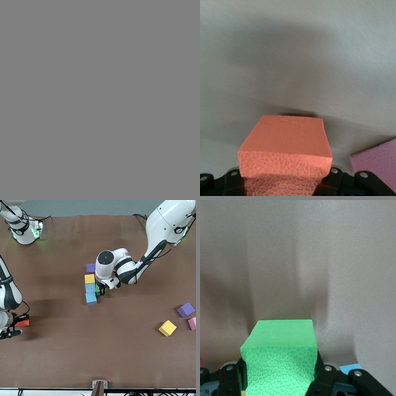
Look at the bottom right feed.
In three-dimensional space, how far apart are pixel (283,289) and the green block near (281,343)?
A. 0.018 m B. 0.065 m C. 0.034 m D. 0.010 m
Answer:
B. 0.065 m
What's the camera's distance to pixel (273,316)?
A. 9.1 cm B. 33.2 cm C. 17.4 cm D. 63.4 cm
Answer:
C. 17.4 cm
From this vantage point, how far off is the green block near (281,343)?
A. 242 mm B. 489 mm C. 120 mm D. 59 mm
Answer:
C. 120 mm
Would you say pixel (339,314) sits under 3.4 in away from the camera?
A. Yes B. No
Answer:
B. No
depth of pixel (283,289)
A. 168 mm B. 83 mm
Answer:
A. 168 mm
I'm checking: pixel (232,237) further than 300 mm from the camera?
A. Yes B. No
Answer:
B. No
